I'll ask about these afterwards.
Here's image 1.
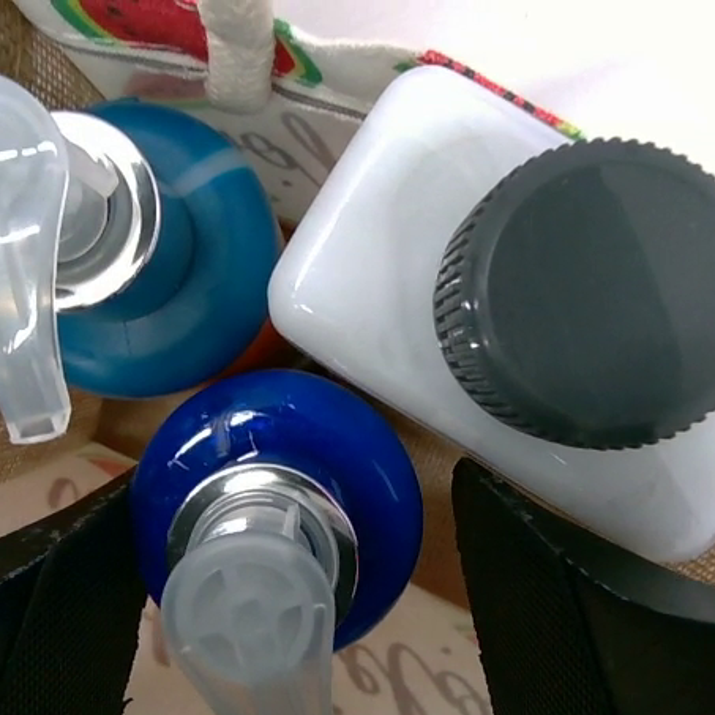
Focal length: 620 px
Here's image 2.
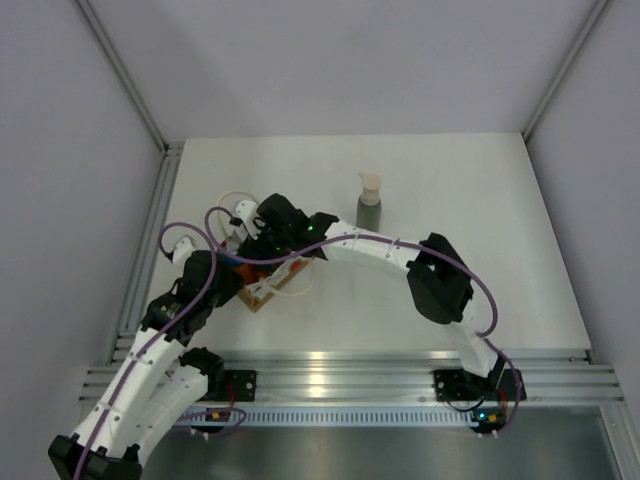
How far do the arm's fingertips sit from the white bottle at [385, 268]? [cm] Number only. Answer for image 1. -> 7.4
